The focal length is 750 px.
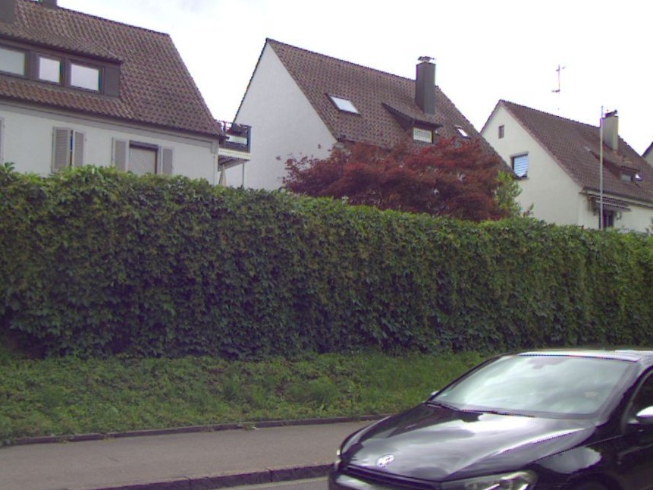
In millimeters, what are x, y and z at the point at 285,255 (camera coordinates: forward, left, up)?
(13657, 774, -193)

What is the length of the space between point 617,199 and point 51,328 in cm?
3429

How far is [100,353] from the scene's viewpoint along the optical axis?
1128 cm

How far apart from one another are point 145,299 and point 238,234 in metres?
2.07

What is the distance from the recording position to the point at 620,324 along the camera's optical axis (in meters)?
19.5

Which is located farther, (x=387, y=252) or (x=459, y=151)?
(x=459, y=151)

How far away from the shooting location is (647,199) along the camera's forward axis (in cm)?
4169

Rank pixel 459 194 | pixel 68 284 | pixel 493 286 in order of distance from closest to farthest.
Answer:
pixel 68 284 < pixel 493 286 < pixel 459 194

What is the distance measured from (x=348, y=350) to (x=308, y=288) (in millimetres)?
1354

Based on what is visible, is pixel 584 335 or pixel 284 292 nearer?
pixel 284 292

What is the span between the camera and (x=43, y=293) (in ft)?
36.2

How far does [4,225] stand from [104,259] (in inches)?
64.0

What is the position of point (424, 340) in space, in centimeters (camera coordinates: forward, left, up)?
(1556, -194, -190)

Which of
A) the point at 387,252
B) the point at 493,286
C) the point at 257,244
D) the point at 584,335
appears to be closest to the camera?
the point at 257,244

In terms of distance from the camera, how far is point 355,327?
14793 mm

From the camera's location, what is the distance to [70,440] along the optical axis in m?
8.43

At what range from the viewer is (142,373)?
10864mm

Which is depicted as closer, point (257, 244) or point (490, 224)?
point (257, 244)

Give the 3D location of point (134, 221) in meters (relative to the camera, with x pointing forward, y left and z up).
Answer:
(11.89, 3.12, 0.38)

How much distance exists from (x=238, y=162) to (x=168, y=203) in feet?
71.6

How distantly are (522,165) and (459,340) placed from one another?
26.1 meters

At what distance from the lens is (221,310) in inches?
503

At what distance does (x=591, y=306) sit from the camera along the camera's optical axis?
1919cm
